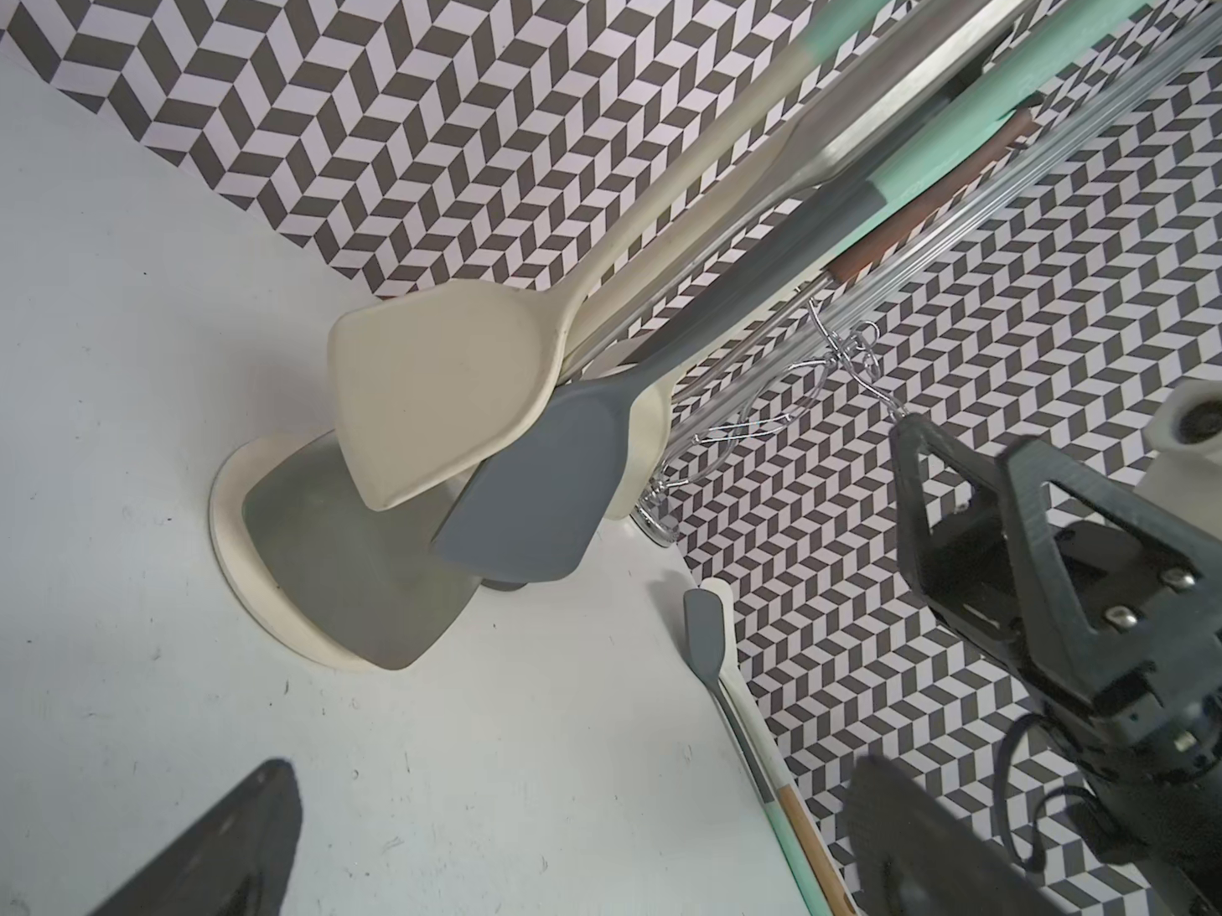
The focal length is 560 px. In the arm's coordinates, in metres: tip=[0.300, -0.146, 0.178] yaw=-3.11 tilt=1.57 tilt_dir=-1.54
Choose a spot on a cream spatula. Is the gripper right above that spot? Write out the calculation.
Cream spatula: at (433, 398)
Going straight down, the gripper lands: below the image
Error right in the image ~ -0.035 m
Error up in the image ~ 0.137 m
Image right, in the arm's axes = (cos(yaw), sin(yaw)) = (cos(-3.11), sin(-3.11)) = (-1.000, -0.032)
Image up, in the arm's axes = (-sin(yaw), cos(yaw)) = (0.032, -1.000)
Move = error right * image right + error up * image up = -0.035 * (-1.000, -0.032) + 0.137 * (0.032, -1.000) = (0.039, -0.136) m
Target = tip + move = (0.300, -0.146) + (0.039, -0.136) = (0.339, -0.282) m
Distance to move = sqrt(0.039**2 + (-0.136)**2) = 0.141 m
Lined up (within 0.02 m)? 0.141 >= 0.02, so no
